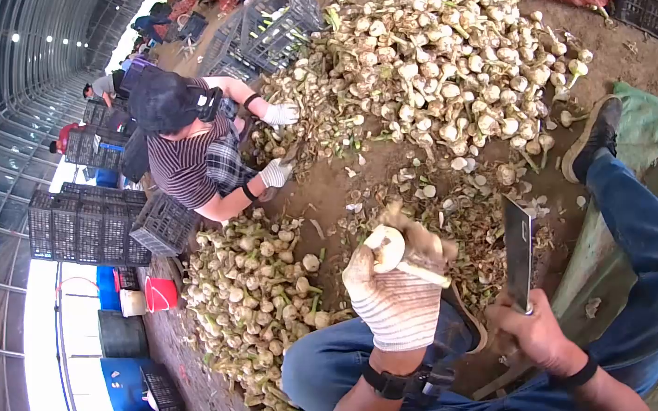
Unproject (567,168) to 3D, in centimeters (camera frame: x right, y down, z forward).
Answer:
(56.6, -9.6, 50.6)

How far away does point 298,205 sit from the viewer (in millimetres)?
1050

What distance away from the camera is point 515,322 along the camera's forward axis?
0.233 meters

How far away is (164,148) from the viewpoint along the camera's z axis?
776mm

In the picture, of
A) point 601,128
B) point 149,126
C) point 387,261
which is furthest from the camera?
point 149,126

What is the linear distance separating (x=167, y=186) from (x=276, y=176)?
1.256 feet

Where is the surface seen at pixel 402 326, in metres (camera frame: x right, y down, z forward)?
(0.070, 0.120, 0.258)

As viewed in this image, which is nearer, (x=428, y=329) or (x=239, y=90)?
(x=428, y=329)

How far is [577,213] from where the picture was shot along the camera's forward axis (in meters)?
0.508

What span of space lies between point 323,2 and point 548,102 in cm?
128.0

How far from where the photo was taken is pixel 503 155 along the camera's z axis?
25.93 inches

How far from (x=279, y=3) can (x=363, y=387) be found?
167.8cm

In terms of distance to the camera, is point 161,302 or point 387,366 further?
point 161,302

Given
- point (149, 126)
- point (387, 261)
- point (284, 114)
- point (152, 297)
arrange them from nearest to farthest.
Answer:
point (387, 261)
point (149, 126)
point (284, 114)
point (152, 297)

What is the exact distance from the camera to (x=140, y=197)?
2.181 m

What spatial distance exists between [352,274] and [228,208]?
812mm

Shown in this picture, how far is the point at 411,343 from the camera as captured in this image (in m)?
0.262

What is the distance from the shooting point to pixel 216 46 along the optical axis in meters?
1.484

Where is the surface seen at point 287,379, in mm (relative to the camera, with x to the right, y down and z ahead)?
(-70, 252, 360)

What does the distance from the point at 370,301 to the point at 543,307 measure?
0.203 m

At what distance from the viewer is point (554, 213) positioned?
555mm

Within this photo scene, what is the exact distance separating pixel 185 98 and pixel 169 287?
1358 millimetres

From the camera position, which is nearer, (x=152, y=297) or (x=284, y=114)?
(x=284, y=114)
